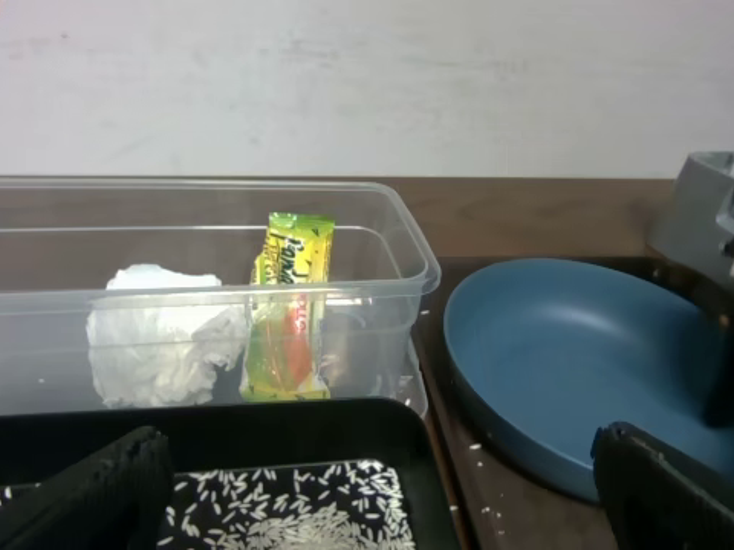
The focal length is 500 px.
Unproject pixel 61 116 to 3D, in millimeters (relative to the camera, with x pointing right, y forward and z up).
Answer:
(-315, 517, 163)

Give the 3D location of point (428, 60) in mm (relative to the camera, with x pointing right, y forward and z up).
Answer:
(69, 552, 240)

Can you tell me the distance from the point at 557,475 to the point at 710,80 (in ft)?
2.042

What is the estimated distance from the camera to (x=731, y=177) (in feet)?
1.441

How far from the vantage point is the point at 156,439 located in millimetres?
92

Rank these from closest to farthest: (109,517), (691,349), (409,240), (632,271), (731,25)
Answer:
1. (109,517)
2. (409,240)
3. (691,349)
4. (632,271)
5. (731,25)

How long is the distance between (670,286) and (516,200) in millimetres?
201

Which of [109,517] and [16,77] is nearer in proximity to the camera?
[109,517]

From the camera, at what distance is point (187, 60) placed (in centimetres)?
50.9

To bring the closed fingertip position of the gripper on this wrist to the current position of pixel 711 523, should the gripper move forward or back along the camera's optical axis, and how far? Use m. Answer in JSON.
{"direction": "back", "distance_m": 0.032}

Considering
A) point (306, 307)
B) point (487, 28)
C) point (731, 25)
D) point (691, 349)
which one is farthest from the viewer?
point (731, 25)

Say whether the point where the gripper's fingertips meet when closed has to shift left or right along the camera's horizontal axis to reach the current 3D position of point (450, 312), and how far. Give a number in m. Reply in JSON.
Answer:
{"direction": "right", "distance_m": 0.052}

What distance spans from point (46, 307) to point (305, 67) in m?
0.402

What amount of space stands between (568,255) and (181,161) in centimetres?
43.1

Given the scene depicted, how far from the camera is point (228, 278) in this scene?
0.371 meters

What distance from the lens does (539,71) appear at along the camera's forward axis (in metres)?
0.579

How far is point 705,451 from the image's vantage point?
28.2 cm

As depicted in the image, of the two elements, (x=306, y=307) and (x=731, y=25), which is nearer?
(x=306, y=307)

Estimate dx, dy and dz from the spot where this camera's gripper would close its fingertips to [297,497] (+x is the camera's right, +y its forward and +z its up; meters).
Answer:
(-0.037, 0.157, -0.079)

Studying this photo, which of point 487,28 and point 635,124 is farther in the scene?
point 635,124

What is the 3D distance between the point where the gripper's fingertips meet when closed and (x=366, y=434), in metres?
0.180

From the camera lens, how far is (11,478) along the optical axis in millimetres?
247

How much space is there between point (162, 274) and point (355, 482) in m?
0.192

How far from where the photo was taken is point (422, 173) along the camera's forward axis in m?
0.622

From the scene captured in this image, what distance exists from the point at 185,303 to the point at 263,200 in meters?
0.132

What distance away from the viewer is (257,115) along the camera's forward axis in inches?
21.67

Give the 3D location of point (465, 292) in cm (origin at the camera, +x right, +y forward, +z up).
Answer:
(6.8, 34.1, -1.2)
